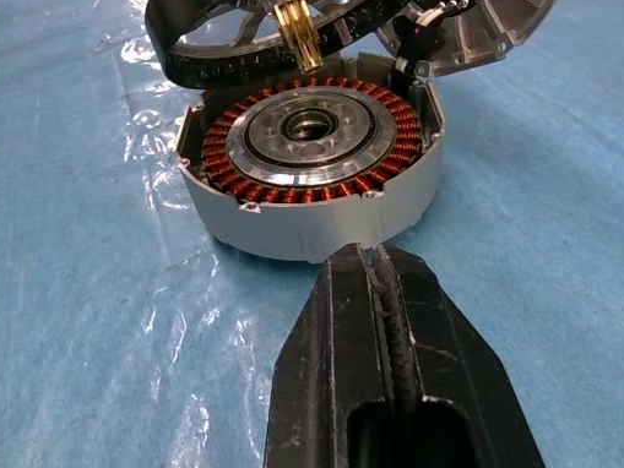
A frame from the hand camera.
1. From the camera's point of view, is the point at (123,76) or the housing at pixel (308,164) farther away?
the point at (123,76)
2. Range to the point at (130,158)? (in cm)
22.9 centimetres
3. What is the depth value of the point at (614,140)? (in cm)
19.9 centimetres
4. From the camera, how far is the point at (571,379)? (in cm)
13.7 centimetres
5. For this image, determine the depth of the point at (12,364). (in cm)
16.3 centimetres
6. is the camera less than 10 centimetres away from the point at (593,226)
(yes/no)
no
